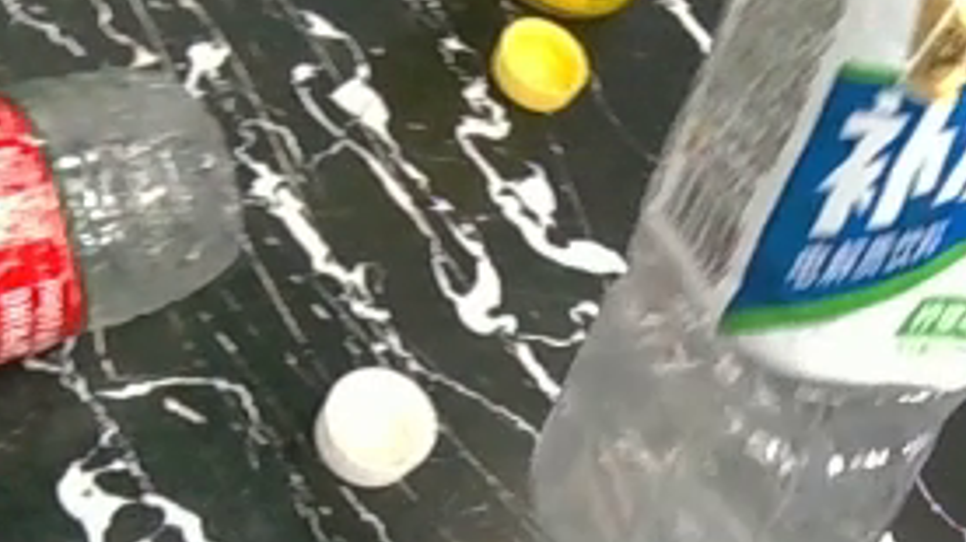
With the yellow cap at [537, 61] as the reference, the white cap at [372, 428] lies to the left in the picture.
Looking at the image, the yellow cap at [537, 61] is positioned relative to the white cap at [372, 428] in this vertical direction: up.
